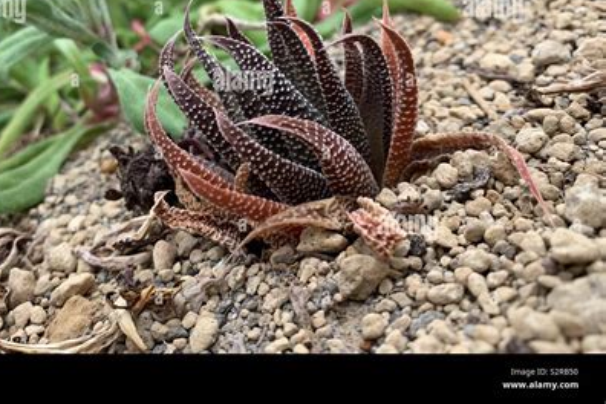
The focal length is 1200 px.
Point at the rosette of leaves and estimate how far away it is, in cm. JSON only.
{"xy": [296, 133], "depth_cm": 25.1}
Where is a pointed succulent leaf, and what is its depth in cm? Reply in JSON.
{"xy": [401, 106], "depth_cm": 25.8}
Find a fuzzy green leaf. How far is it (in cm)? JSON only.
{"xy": [11, 184], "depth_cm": 31.3}
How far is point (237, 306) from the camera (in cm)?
25.6
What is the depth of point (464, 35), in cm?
32.5
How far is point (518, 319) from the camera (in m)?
0.23
